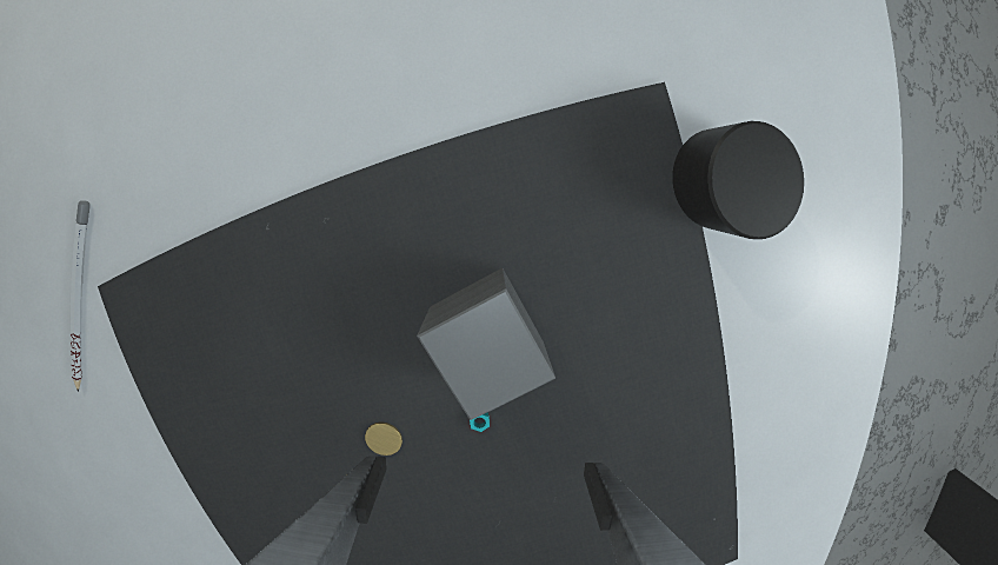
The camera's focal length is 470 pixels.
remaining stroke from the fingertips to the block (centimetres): 6.6
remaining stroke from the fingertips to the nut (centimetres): 11.0
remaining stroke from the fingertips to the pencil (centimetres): 10.5
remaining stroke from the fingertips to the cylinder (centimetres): 7.0
